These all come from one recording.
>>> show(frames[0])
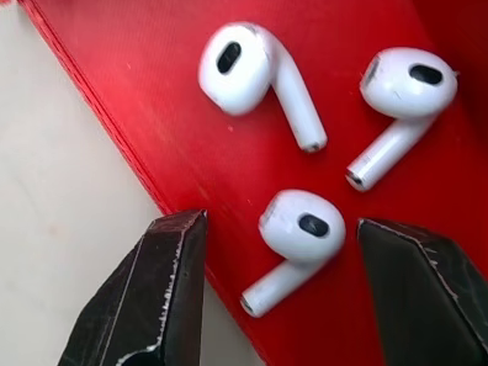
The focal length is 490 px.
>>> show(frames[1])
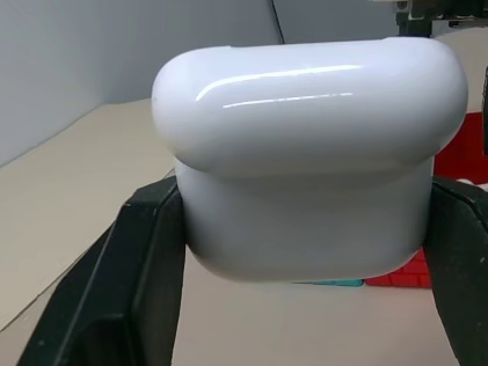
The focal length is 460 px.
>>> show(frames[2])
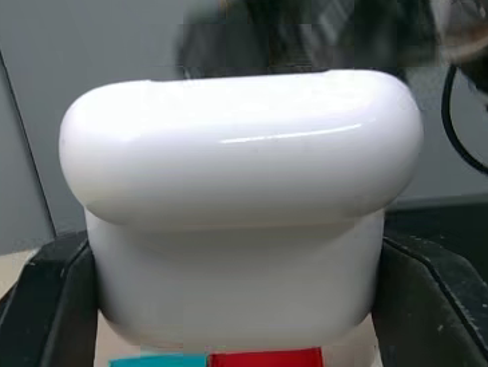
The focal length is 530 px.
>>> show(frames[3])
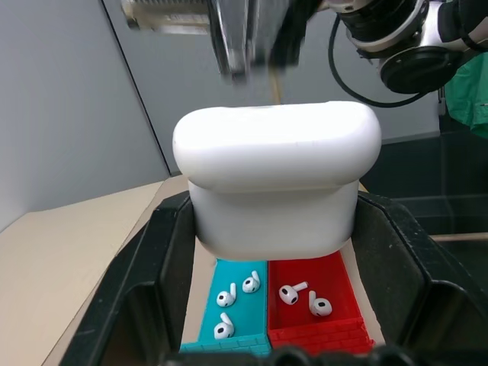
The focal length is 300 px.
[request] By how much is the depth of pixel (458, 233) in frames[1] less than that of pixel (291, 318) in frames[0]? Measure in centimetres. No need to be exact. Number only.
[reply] 4
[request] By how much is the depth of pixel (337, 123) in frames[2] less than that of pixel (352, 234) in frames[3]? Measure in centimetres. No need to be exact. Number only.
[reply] 2
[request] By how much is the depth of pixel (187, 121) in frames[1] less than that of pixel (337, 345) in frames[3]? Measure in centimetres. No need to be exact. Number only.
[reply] 15
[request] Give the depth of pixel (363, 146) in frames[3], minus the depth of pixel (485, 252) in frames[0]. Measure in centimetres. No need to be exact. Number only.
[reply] -4
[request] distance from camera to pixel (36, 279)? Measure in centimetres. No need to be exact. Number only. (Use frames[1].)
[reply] 36
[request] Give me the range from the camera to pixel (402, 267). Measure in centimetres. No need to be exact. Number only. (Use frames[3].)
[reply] 6
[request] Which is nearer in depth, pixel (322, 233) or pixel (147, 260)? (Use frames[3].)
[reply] pixel (147, 260)
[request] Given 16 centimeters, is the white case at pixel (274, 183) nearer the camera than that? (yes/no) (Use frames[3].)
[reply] Yes.
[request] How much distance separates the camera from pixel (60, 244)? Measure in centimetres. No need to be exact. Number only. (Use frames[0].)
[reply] 11
